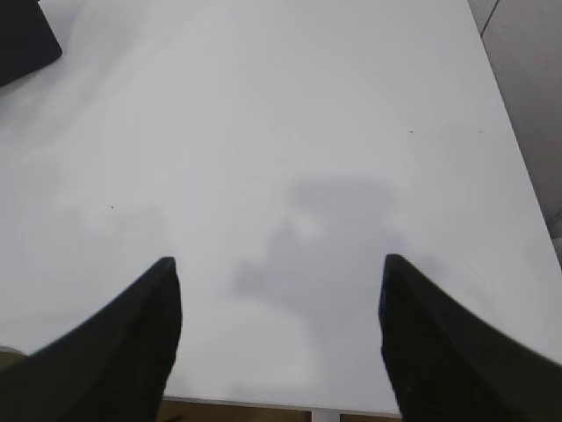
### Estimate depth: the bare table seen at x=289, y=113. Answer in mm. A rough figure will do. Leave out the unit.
477

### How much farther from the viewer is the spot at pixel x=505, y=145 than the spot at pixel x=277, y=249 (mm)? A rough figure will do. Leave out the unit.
90

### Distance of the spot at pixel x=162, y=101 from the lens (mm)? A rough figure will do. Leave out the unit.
475

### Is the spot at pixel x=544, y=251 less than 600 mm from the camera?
Yes.

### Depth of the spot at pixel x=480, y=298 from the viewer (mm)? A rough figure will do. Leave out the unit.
367

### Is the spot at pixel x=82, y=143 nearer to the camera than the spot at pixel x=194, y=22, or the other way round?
spot at pixel x=82, y=143

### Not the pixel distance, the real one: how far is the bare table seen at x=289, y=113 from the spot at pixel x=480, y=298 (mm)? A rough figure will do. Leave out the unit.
263

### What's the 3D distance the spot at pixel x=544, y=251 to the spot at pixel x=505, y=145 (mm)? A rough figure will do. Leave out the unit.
129

